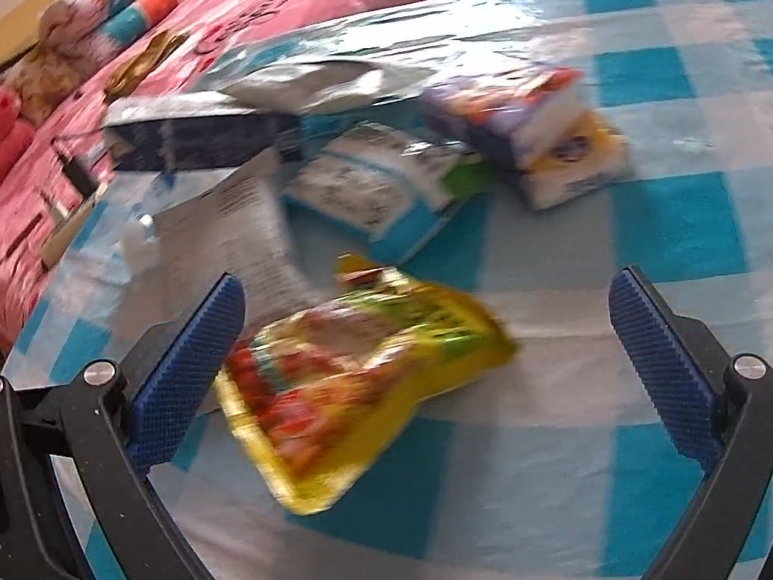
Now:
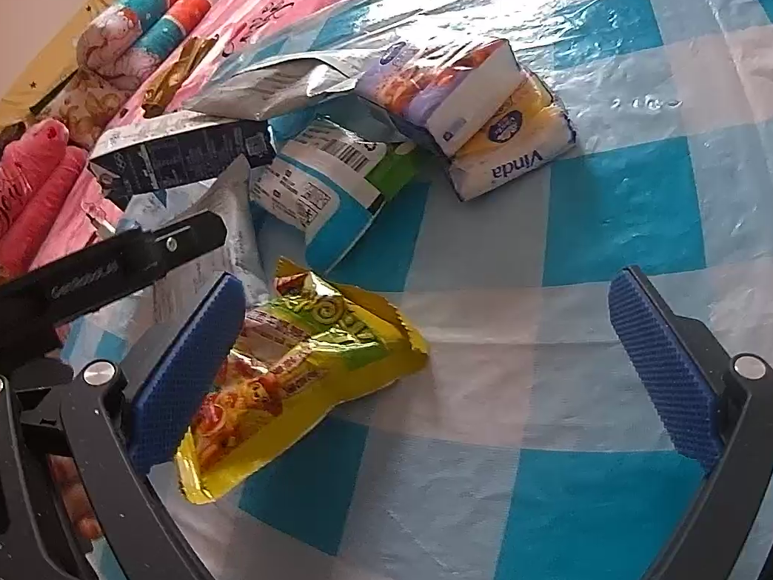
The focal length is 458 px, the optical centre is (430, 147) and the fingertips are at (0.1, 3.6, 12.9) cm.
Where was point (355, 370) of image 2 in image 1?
[446, 363]
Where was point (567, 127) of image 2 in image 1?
[624, 155]
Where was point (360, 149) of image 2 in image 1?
[433, 154]
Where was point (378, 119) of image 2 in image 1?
[437, 129]
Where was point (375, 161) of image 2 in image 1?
[449, 167]
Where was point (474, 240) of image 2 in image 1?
[546, 246]
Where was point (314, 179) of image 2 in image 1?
[384, 177]
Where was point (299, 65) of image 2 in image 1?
[347, 67]
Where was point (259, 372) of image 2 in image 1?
[343, 366]
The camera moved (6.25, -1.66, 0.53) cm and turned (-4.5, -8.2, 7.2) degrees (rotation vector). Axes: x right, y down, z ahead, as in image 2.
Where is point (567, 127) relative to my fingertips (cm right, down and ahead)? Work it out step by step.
In image 1: (624, 155)
Lens distortion: too large to triangulate
Depth by eye ≈ 17.5 cm
Right of the camera ≈ 5.4 cm
Down from the camera ≈ -0.8 cm
Offset = (right, down, depth) − fingertips = (5.4, -0.8, 17.5) − (0.1, 3.6, 12.9) = (5.3, -4.4, 4.6) cm
Between the fingers? no
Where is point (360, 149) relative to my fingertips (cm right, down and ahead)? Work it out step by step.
In image 1: (433, 154)
Lens distortion: small
Without the rotation = (433, 154) rotated by (4.5, 8.2, -7.2) degrees = (498, 113)
Parallax in x = 498 − 360 = 138 px
Pixels from centre = 498 − 430 = 68 px
Depth = (focal length × move right − pixels from centre × move ahead) ÷ parallax = (458 × 6.25 − 68 × 0.53) ÷ 138 = (2862.5 − 36.04) ÷ 138 = 2826.46 ÷ 138 = 20.5 cm
Right of the camera = (x − centre x) × depth ÷ focal length = (360 − 430) × 20.5 ÷ 458 = -3.1 cm
Down from the camera = (y − centre y) × depth ÷ focal length = (149 − 147) × 20.5 ÷ 458 = 0.1 cm
Offset = (right, down, depth) − fingertips = (-3.1, 0.1, 20.5) − (0.1, 3.6, 12.9) = (-3.2, -3.5, 7.6) cm
Between the fingers? no
